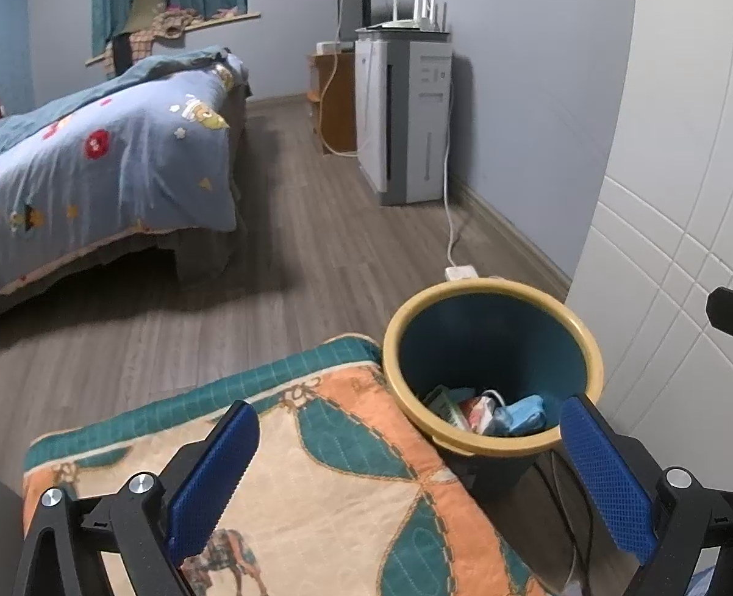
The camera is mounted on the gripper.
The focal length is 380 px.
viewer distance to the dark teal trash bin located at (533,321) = 48 cm
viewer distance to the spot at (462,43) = 98 cm
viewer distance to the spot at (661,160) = 34 cm
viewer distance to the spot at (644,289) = 42 cm
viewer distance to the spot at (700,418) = 32 cm
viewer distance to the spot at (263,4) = 234 cm
